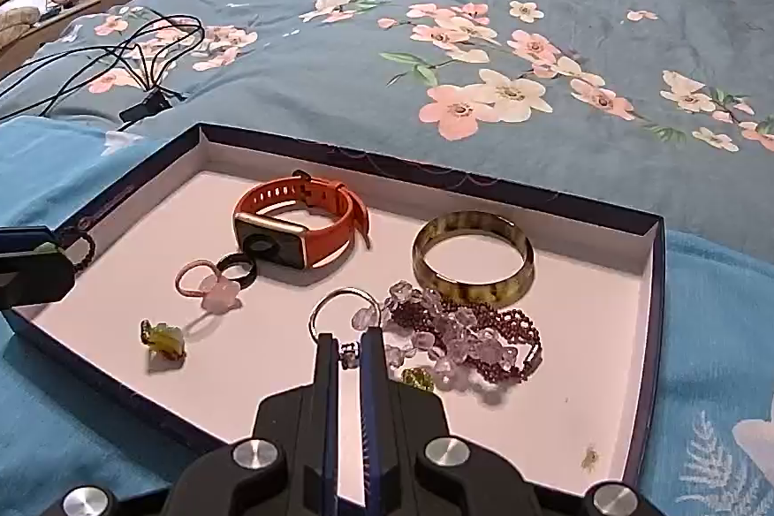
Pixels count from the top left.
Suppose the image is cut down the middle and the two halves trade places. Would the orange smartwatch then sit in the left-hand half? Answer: no
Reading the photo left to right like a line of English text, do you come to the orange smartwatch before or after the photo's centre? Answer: before
